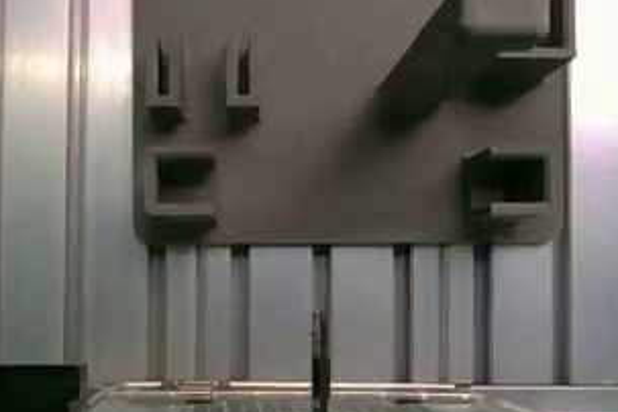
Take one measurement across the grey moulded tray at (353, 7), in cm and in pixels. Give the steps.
Actual size ≈ 20.1 cm
Edges: (135, 16), (572, 16)
Size in pixels = 572 − 135 = 437 px
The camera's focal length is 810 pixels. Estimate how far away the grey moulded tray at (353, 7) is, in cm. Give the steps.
Distance = focal length × actual size ÷ size in pixels = 810 × 20.1 ÷ 437 = 37.3 cm
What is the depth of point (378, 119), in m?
0.390
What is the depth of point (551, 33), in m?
0.372
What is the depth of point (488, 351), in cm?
39.5
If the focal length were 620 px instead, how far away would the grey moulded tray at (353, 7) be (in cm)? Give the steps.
Distance = focal length × actual size ÷ size in pixels = 620 × 20.1 ÷ 437 = 28.5 cm
